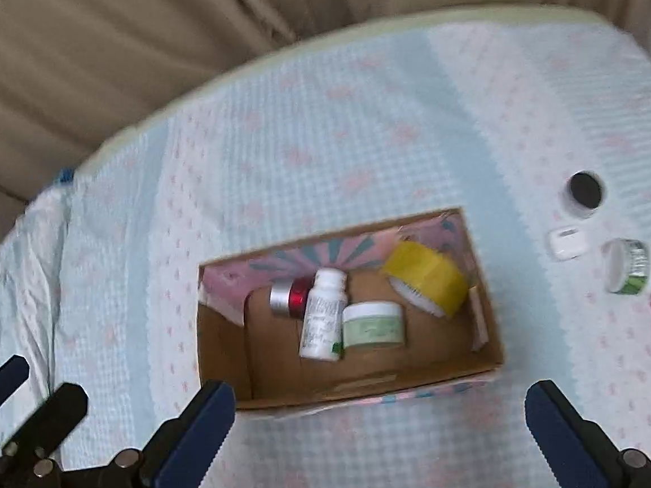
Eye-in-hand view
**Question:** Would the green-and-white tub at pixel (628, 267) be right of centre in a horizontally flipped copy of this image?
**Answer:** no

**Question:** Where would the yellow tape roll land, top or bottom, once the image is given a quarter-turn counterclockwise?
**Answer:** top

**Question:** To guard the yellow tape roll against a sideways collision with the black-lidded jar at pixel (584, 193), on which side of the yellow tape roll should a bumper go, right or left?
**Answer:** right

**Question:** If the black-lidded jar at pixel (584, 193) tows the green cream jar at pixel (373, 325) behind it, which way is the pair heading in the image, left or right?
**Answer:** right

